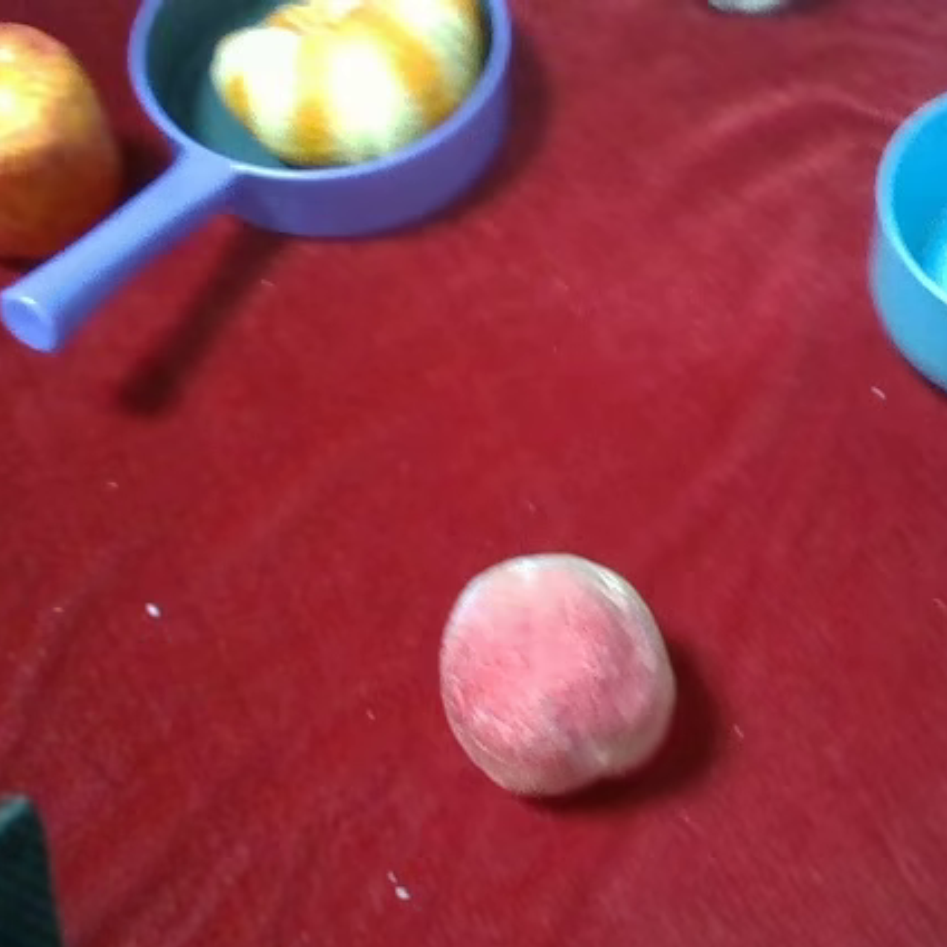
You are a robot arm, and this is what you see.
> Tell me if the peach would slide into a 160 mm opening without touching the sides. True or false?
True
